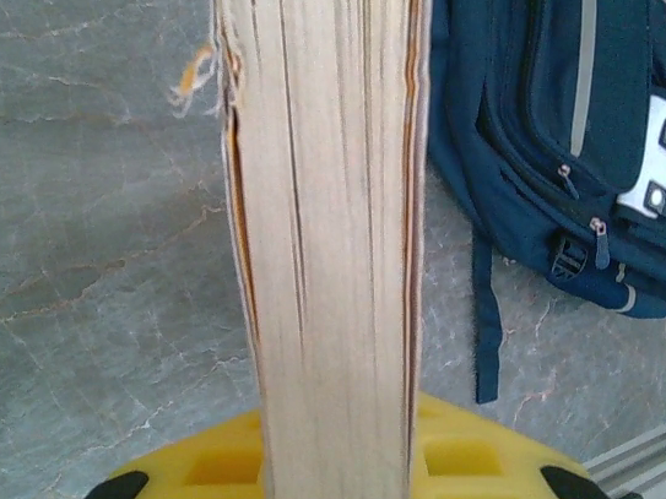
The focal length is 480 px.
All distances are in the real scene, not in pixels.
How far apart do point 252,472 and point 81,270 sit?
21.4cm

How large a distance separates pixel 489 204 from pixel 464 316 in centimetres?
10.0

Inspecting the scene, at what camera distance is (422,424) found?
0.076 m

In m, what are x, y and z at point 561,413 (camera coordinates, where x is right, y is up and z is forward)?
(0.222, -0.160, 0.469)

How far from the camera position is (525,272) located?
0.455 metres

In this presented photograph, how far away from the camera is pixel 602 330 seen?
52.5 centimetres

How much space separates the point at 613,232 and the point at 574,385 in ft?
0.555

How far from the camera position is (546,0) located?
0.341 m

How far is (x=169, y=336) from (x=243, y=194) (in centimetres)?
24.2

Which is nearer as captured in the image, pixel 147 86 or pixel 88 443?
pixel 88 443

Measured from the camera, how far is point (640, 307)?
459 millimetres

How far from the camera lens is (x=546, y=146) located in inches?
13.45

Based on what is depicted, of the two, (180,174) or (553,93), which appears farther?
(553,93)

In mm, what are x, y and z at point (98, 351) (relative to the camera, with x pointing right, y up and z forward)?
(-120, -52, 250)

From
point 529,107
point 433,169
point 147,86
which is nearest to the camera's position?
point 147,86

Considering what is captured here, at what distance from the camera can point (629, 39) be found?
1.340 ft

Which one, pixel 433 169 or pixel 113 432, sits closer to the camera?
pixel 113 432

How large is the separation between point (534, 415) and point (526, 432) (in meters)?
0.018

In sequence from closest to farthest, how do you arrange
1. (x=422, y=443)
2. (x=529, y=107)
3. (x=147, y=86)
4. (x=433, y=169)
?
(x=422, y=443) → (x=147, y=86) → (x=529, y=107) → (x=433, y=169)

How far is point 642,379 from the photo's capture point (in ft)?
1.853

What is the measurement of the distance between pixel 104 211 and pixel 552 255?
338 mm

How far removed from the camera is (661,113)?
422mm

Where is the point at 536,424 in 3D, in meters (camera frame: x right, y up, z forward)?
(0.188, -0.162, 0.445)
